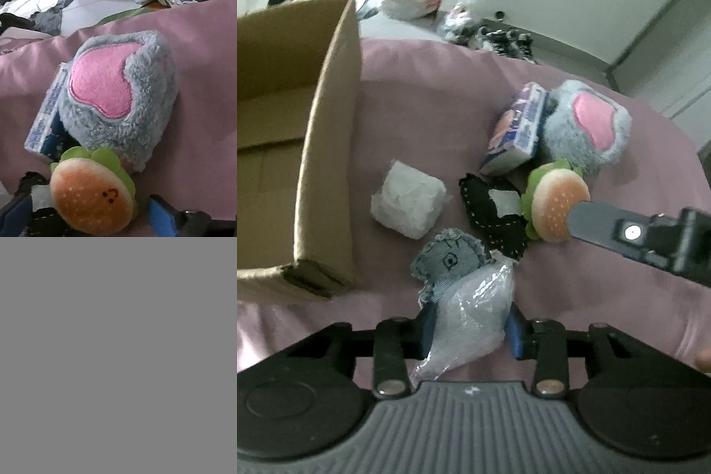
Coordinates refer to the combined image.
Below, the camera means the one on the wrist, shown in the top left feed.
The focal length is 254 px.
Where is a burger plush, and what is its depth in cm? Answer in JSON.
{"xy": [92, 196], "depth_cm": 12.7}
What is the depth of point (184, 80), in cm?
18.3
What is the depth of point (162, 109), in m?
0.14
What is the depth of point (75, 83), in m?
0.15
